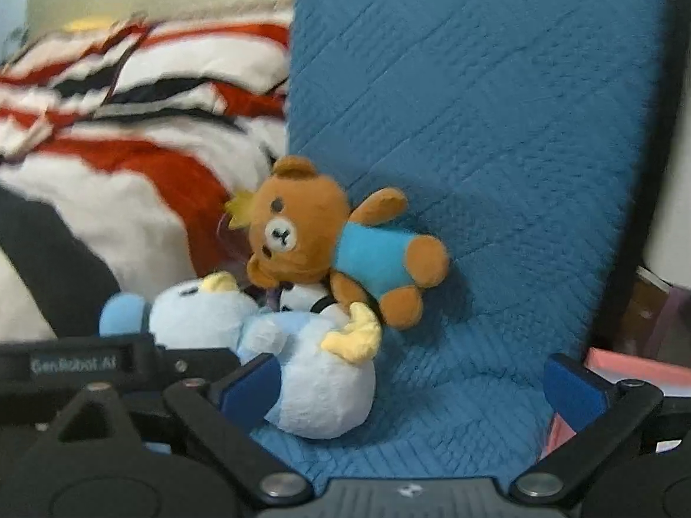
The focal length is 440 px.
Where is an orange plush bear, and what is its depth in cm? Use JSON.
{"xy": [305, 234], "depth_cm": 39.8}
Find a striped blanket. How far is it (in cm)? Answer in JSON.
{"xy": [86, 170], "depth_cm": 42.0}
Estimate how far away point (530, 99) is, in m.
0.33
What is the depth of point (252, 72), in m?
0.61
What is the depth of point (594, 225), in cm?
35.0
